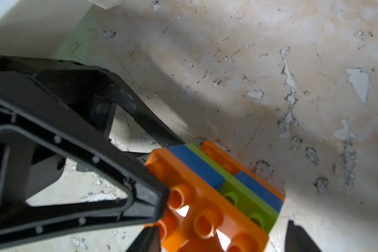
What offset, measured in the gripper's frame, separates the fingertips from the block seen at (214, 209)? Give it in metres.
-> 0.000m left, 0.007m up, 0.007m forward.
